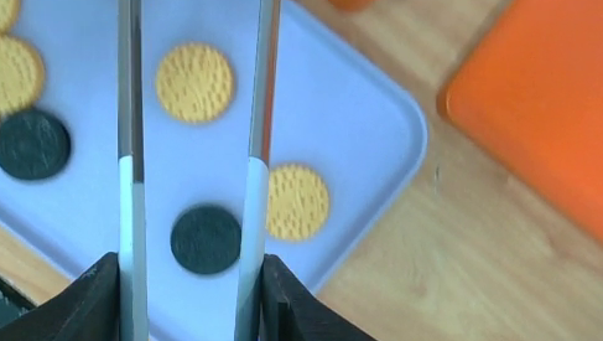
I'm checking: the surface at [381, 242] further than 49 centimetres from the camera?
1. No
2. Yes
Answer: 1
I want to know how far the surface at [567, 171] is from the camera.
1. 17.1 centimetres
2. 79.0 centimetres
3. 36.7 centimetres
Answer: 3
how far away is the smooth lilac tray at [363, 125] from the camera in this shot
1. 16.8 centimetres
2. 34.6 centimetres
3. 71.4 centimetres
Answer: 2
